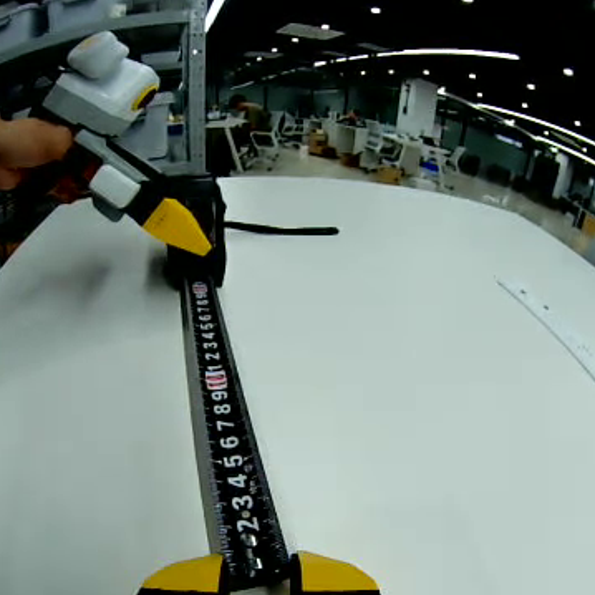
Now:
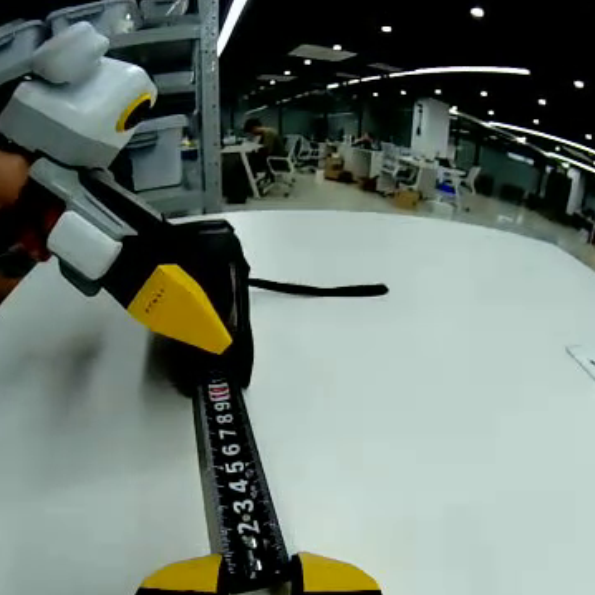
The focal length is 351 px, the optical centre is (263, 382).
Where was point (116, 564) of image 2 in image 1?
[129, 384]
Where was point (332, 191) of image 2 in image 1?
[315, 166]
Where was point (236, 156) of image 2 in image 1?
[220, 131]
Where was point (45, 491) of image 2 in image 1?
[73, 351]
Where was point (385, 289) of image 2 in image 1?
[339, 230]
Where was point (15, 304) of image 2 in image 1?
[31, 248]
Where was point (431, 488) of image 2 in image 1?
[360, 344]
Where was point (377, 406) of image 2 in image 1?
[321, 298]
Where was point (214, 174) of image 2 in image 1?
[198, 147]
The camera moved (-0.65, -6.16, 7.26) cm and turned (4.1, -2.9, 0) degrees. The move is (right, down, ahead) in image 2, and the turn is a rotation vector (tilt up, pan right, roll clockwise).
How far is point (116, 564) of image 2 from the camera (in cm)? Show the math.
Same point in image 1: (129, 384)
Lens distortion: too large to triangulate
Depth by eye: about 12.5 cm
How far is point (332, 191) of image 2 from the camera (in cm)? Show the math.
Same point in image 1: (315, 166)
Lens distortion: too large to triangulate
Depth by eye: about 413.4 cm
